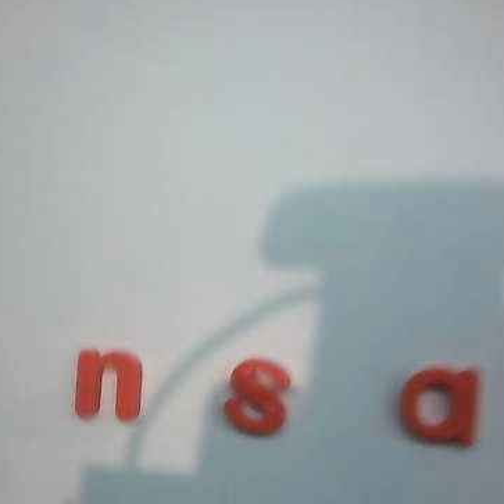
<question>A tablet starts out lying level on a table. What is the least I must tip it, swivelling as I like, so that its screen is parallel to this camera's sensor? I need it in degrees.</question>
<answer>16</answer>
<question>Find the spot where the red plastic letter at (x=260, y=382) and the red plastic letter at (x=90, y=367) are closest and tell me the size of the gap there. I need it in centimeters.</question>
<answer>3</answer>
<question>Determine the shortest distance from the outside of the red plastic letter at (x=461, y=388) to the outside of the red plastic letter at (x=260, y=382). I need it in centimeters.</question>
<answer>3</answer>
